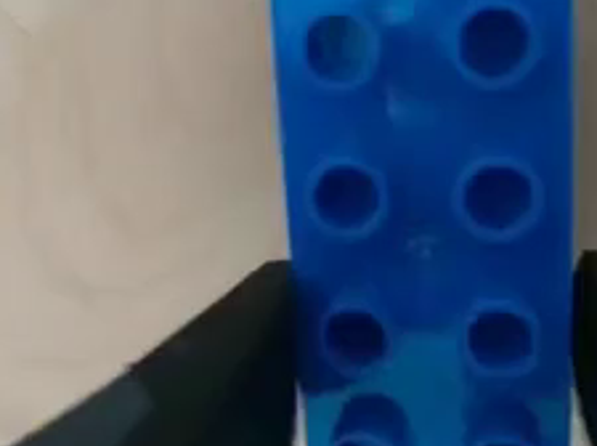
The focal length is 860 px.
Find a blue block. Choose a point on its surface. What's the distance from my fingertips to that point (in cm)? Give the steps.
Where the fingertips would meet: pixel (436, 312), depth ≈ 11.0 cm
Blue block: pixel (423, 49), depth ≈ 9.2 cm
Ahead = object depth - fingertip depth = 9.2 - 11.0 = -1.8 cm
Right of the fingertips ≈ -0.3 cm
Down from the fingertips ≈ -3.1 cm
Straight-line distance = √(ahead² + right² + down²) = √((-1.8)² + (-0.3)² + (-3.1)²) = 3.6 cm
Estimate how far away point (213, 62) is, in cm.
11.9
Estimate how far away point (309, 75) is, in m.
0.093
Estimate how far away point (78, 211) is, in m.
0.130
